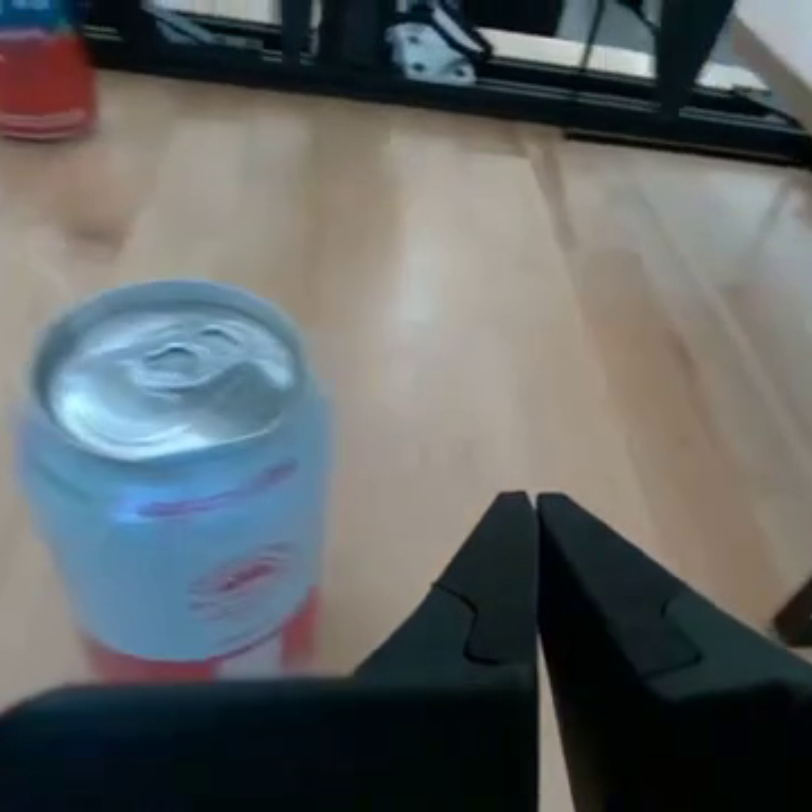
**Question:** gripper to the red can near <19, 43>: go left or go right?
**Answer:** Left.

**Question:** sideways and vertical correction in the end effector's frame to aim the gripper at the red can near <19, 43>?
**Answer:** Left 24 centimeters, up 10 centimeters.

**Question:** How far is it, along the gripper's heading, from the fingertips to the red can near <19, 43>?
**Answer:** Around 32 centimeters.

